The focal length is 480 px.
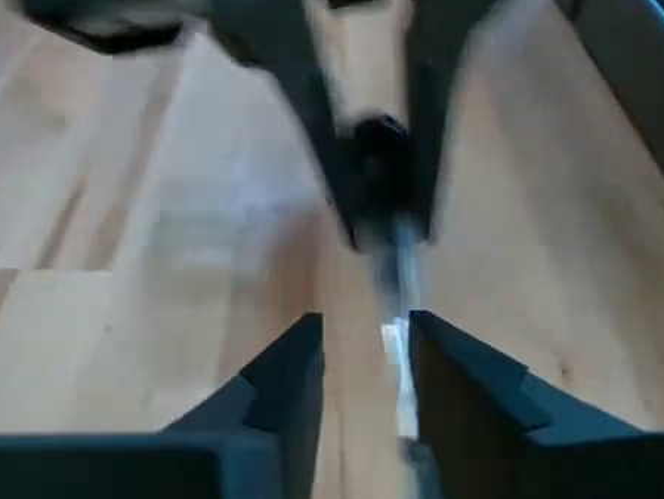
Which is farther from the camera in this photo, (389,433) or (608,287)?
(608,287)

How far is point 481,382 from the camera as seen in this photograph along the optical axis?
70mm

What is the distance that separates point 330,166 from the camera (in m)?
0.138

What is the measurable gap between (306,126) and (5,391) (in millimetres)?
120

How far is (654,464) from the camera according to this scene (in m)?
0.039

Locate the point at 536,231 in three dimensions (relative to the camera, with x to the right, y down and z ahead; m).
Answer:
(0.080, -0.007, 0.190)

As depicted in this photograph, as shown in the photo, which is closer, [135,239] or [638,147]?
[135,239]

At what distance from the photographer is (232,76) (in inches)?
9.87

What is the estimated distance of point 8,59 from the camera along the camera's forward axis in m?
0.255

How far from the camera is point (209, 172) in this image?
0.205m

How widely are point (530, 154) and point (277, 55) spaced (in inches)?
5.57

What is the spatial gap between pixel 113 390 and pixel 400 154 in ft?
0.372

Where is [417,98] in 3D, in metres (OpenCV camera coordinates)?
(0.023, -0.041, 0.132)

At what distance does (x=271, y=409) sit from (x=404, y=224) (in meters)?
0.099

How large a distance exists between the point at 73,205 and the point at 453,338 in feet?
0.547

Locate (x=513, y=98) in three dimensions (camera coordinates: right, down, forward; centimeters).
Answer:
(9.3, -7.7, 24.6)

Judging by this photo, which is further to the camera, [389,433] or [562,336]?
[562,336]

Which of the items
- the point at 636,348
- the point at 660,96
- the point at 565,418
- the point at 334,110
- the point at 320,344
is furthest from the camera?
the point at 660,96

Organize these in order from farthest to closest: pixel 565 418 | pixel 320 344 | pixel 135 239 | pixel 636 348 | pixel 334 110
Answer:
pixel 135 239
pixel 636 348
pixel 334 110
pixel 320 344
pixel 565 418

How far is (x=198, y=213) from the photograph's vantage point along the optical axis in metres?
0.190

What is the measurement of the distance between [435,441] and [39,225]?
169mm

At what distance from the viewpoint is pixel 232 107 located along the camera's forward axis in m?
0.234

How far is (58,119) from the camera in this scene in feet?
0.735
